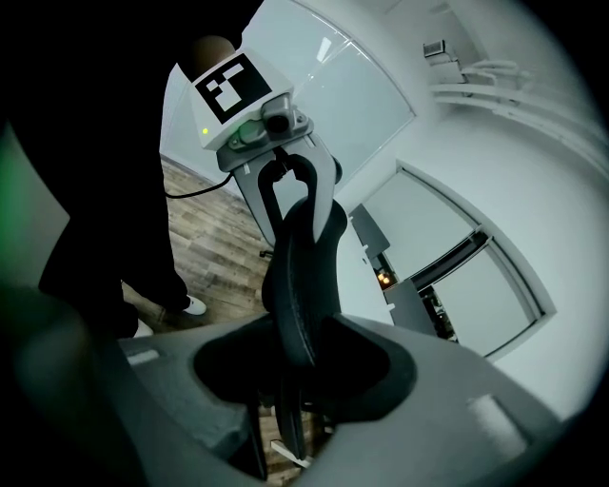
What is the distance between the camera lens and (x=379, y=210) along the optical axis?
170.9 centimetres

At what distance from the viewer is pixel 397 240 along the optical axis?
1.347m

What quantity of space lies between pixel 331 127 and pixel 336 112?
0.184 metres

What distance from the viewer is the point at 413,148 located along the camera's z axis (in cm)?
141.0

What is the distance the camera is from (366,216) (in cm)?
159.7

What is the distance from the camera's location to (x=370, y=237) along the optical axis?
1.436m

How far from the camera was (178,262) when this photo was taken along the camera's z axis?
0.896m

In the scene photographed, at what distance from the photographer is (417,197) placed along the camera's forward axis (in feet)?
4.350

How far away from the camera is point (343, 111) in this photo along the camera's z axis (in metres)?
1.256

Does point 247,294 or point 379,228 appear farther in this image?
point 379,228

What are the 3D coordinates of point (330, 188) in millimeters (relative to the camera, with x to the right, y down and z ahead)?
(25, -51, 132)

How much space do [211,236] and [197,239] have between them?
0.475 ft

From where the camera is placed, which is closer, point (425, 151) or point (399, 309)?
point (399, 309)

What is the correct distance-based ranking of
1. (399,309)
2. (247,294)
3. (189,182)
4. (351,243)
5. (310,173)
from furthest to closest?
1. (189,182)
2. (351,243)
3. (247,294)
4. (399,309)
5. (310,173)

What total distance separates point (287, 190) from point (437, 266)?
1.862m

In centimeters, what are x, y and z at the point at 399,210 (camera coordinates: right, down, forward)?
(109.6, -35.9, 146.4)

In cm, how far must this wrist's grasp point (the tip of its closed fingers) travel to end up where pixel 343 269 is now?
80.0

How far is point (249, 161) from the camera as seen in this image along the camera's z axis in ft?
0.399

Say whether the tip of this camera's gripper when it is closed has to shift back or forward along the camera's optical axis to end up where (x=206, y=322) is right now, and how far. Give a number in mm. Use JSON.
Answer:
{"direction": "forward", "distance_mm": 695}

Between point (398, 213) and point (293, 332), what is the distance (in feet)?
5.891

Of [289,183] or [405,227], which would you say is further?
[289,183]

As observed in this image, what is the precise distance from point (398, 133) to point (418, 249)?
1464 millimetres

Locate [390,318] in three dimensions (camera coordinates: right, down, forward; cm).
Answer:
(63.1, 56.0, 88.5)

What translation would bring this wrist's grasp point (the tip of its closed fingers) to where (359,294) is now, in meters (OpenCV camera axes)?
(0.337, 0.264, 0.697)

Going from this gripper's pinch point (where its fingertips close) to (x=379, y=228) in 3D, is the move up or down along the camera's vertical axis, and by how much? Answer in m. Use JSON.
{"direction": "up", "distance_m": 0.188}

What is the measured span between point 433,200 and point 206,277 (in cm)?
222.4

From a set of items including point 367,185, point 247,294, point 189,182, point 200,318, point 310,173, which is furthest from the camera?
point 367,185
